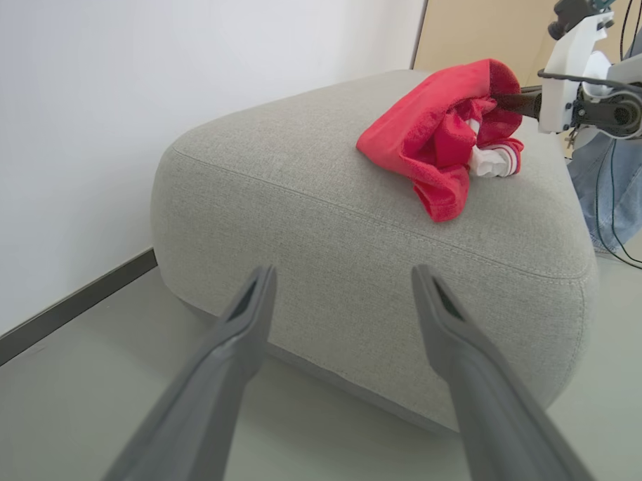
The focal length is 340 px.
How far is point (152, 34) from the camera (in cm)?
56.3
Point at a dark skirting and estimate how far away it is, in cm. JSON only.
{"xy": [29, 334], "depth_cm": 54.4}
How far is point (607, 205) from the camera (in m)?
0.951
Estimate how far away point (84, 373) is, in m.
0.532
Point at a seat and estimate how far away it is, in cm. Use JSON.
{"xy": [358, 215], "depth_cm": 35.9}
